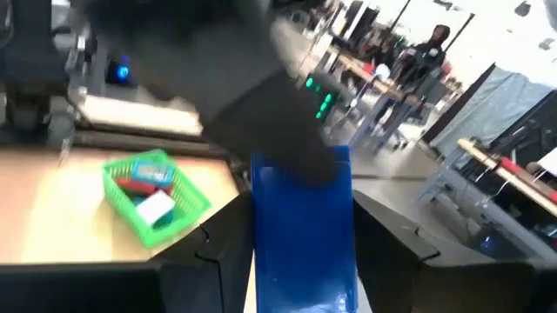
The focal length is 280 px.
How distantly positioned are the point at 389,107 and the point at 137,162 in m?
3.537

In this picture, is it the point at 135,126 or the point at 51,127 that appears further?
the point at 135,126

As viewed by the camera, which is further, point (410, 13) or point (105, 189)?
point (410, 13)

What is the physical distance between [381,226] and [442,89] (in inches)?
174.55

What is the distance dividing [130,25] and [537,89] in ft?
17.803

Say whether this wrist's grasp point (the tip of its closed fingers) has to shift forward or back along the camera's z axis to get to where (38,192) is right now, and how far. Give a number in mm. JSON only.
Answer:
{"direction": "forward", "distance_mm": 300}

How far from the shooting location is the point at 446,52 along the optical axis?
354.3 cm

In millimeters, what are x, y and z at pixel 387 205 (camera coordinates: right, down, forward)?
(1075, 489, 2760)

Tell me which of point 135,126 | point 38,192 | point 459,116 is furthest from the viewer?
point 459,116

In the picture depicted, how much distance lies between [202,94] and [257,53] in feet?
0.070

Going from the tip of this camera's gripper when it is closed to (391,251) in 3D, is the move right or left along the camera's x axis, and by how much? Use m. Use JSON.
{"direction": "right", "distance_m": 0.018}

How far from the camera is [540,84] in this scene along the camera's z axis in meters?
3.932

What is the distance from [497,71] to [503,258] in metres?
3.568

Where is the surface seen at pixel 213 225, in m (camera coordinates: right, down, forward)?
(-0.017, 0.019, 0.075)

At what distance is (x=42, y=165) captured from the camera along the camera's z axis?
0.447 meters

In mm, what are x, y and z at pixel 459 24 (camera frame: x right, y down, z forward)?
(2327, -1682, 3593)

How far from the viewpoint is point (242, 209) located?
8.7 cm

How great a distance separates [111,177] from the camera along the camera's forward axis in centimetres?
41.8

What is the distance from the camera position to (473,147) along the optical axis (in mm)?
2510

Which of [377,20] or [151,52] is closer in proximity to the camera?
[151,52]

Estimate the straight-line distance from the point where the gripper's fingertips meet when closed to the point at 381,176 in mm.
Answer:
3347

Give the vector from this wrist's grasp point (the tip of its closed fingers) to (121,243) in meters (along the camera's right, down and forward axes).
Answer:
(-0.236, 0.109, 0.296)

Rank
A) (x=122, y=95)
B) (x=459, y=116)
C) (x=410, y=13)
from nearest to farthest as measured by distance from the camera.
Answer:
(x=122, y=95), (x=410, y=13), (x=459, y=116)

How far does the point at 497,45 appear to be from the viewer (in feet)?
12.688

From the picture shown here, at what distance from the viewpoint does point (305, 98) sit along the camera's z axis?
0.292ft

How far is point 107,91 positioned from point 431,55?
139.41 inches

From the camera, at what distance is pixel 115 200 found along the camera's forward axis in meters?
0.429
